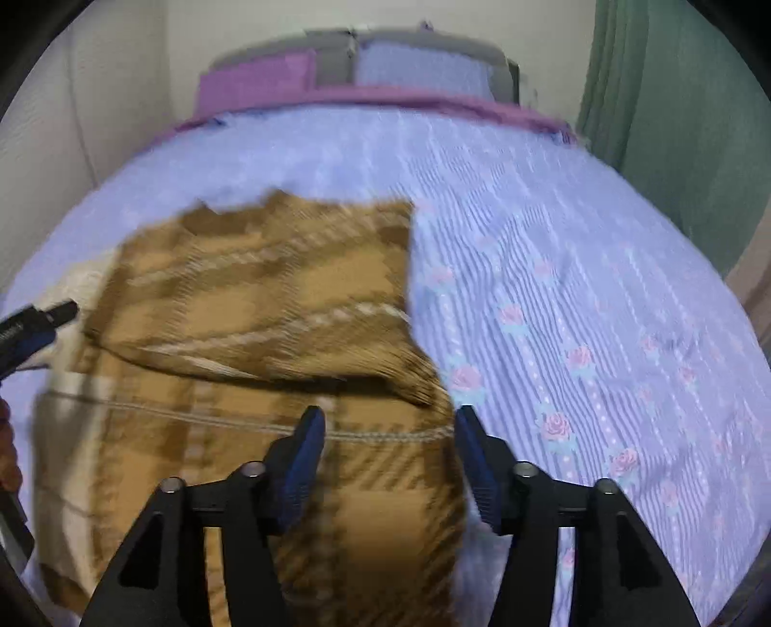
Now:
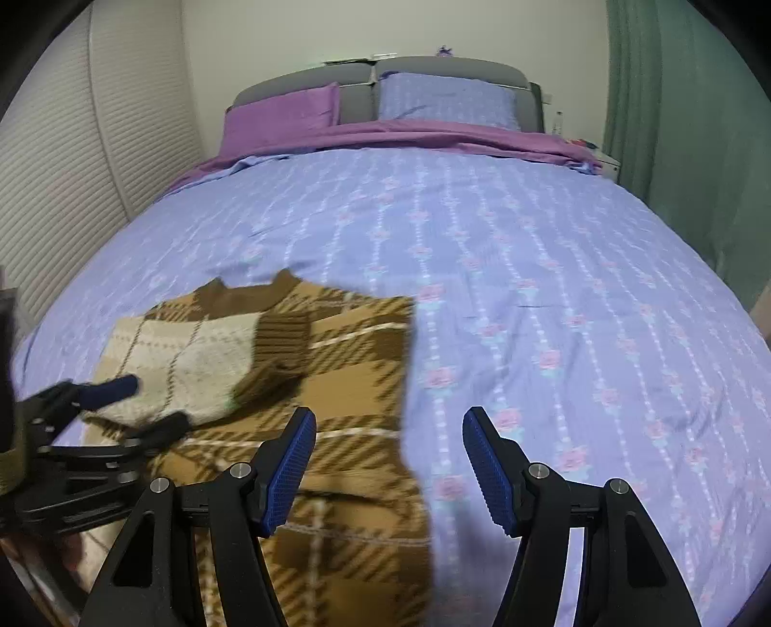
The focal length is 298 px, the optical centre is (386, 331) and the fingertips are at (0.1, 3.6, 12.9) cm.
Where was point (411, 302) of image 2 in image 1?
[411, 205]
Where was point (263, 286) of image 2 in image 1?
[252, 205]
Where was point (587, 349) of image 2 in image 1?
[577, 265]
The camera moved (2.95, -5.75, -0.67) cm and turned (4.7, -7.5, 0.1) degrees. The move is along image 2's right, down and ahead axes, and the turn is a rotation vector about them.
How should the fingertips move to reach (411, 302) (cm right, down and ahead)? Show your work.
In image 1: (411, 205)
Lens distortion: too large to triangulate
Depth ≈ 22.8 cm
Right of the camera = (x - centre x) * depth / focal length = (411 - 386) * 22.8 / 298 = 1.9 cm
Down from the camera = (y - centre y) * depth / focal length = (302 - 331) * 22.8 / 298 = -2.2 cm
From the fingertips = (right, down, depth) - fingertips = (1.9, -2.2, 22.8) - (0.1, 3.6, 12.9) = (1.8, -5.8, 9.9) cm
Would the fingertips close on that exact spot? no
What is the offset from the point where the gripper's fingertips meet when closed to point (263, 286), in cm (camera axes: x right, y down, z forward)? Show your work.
In image 1: (252, 205)
Lens distortion: too large to triangulate
Depth ≈ 29.0 cm
Right of the camera ≈ -12.8 cm
Down from the camera ≈ -4.7 cm
From the fingertips = (right, down, depth) - fingertips = (-12.8, -4.7, 29.0) - (0.1, 3.6, 12.9) = (-12.9, -8.3, 16.1) cm
Would the fingertips close on that exact spot? no
